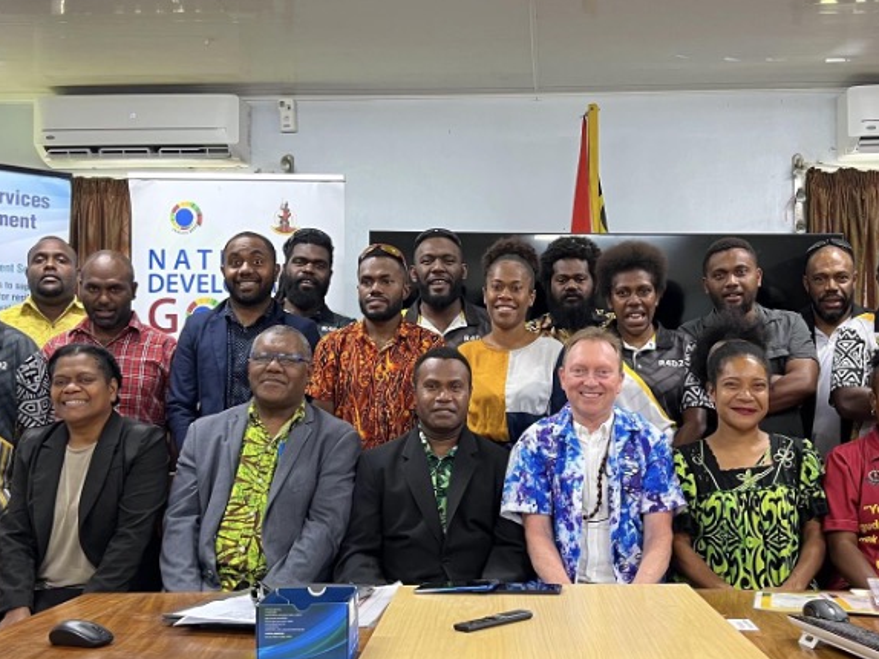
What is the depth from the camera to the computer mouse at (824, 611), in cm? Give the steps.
Edge pixels: (801, 607), (848, 615)
Physical span across the view: about 9.6 cm
Apparent span = sqrt((848 - 801)^2 + (615 - 607)^2) = 48 px
Focal length: about 970 px
Depth = focal length * physical span / apparent span = 970 * 9.6 / 48 = 194.0 cm
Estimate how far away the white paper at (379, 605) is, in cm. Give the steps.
Edge pixels: (390, 584), (359, 627)
Physical span across the view: about 11.8 cm
Apparent span = sqrt((390 - 359)^2 + (627 - 584)^2) = 53 px
Depth = focal length * physical span / apparent span = 970 * 11.8 / 53 = 216.0 cm
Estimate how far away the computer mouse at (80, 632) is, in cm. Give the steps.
Edge pixels: (48, 633), (114, 636)
Physical span across the view: about 12.6 cm
Apparent span = sqrt((114 - 48)^2 + (636 - 633)^2) = 66 px
Depth = focal length * physical span / apparent span = 970 * 12.6 / 66 = 185.2 cm
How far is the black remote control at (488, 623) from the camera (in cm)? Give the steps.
Edge pixels: (453, 629), (532, 613)
Physical span across the view: about 16.0 cm
Apparent span = sqrt((532 - 453)^2 + (629 - 613)^2) = 81 px
Depth = focal length * physical span / apparent span = 970 * 16.0 / 81 = 191.6 cm
